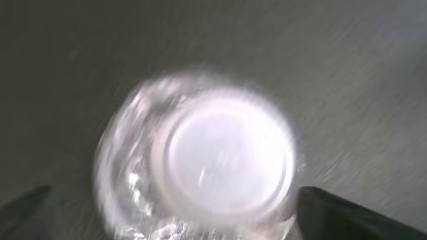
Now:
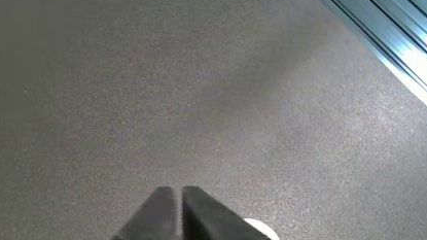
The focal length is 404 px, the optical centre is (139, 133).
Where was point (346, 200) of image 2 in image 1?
out of view
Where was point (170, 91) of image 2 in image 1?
[367, 47]
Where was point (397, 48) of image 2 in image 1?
out of view
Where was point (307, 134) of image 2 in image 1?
out of view
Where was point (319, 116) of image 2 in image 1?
out of view
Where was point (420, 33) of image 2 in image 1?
out of view
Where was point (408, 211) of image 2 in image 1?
out of view
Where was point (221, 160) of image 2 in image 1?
out of view
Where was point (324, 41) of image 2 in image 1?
out of view
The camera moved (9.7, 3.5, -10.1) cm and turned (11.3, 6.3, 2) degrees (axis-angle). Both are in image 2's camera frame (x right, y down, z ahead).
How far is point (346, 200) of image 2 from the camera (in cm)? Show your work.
Match in image 1: out of view, so can't triangulate
Estimated depth ≈ 38.6 cm
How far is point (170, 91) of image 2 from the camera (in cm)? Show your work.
Match in image 1: (367, 47)
Lens distortion: small
With the camera's turn undone = (367, 47) rotated by (-11.3, -6.3, -2) degrees = (306, 124)
Disparity in x = 306 - 170 = 136 px
Pixels from centre = 306 - 139 = 167 px
Depth = (focal length * move right - pixels from centre * move ahead) / disparity = (404 * 9.7 - 167 * (-10.1)) / 136 = (3918.8 - (-1686.7)) / 136 = 5605.5 / 136 = 41.2 cm
